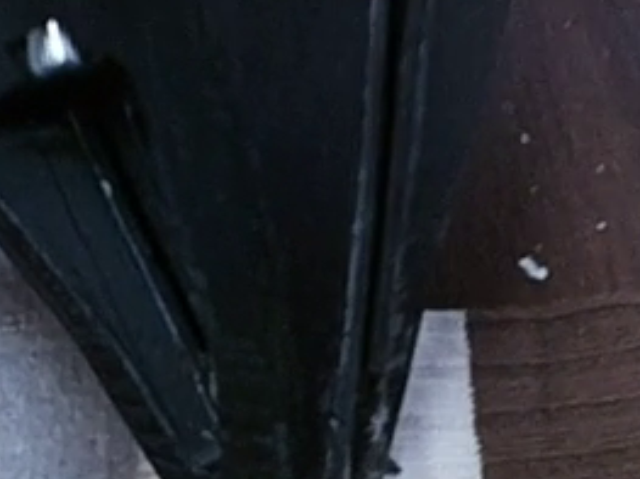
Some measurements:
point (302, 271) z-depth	68 millimeters
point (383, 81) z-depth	72 millimeters
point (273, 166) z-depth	62 millimeters
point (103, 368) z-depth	91 millimeters
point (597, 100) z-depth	141 millimeters
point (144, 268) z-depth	85 millimeters
